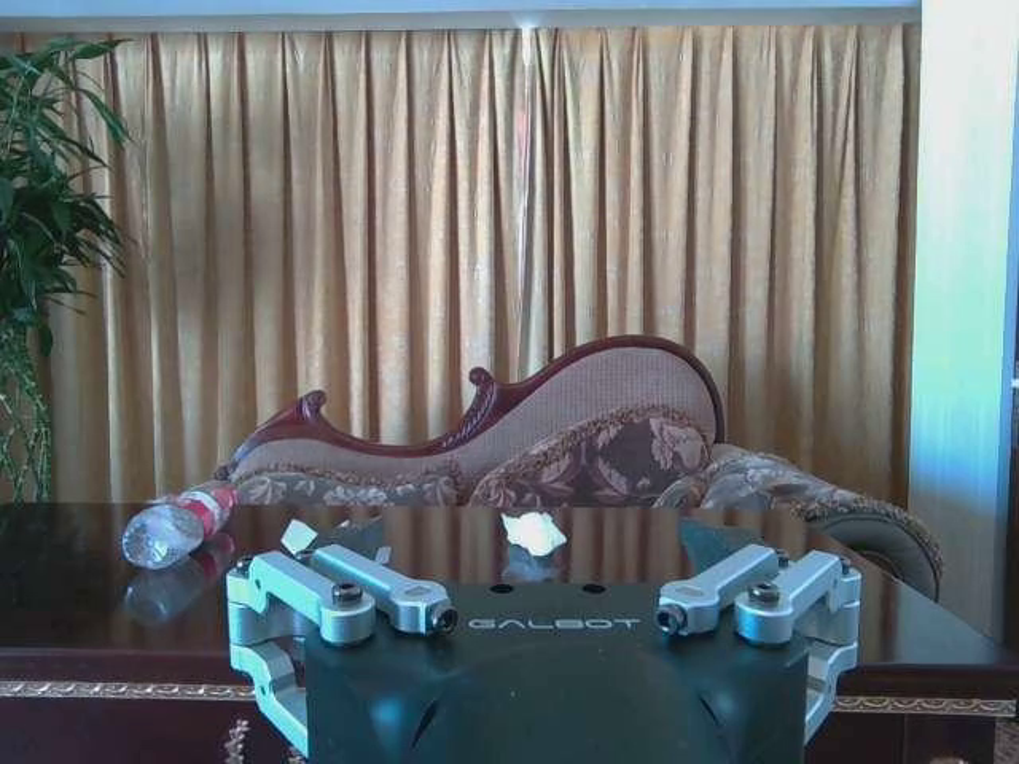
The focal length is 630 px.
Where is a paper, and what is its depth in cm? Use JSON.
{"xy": [532, 532], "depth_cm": 71.9}
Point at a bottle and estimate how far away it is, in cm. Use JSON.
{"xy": [171, 526], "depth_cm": 67.1}
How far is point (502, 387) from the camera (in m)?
2.13
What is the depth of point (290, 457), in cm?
202.0
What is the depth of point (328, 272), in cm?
263.6
